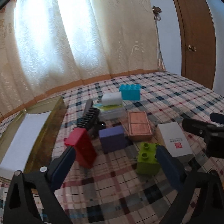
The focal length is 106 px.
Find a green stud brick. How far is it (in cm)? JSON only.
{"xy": [147, 160], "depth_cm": 11.9}
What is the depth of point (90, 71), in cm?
47.9
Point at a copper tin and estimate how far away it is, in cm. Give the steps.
Pixel: (139, 126)
Edges: (128, 127), (150, 125)
Size in the image = √((150 - 128)² + (127 - 125)²) = 22 px
Actual size ≈ 4.4 cm
Distance = focal length × actual size / size in the image = 106 × 4.4 / 22 = 21.2 cm
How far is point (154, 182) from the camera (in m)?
0.12
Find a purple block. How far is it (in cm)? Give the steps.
Pixel: (113, 138)
Edges: (100, 142), (125, 135)
Size in the image = √((125 - 100)² + (142 - 135)²) = 26 px
Actual size ≈ 4.1 cm
Distance = focal length × actual size / size in the image = 106 × 4.1 / 26 = 16.7 cm
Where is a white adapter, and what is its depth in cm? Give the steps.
Pixel: (112, 99)
Edges: (101, 99), (122, 98)
Size in the image = √((122 - 101)² + (99 - 98)²) = 21 px
Actual size ≈ 4.9 cm
Distance = focal length × actual size / size in the image = 106 × 4.9 / 21 = 24.7 cm
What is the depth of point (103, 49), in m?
0.43
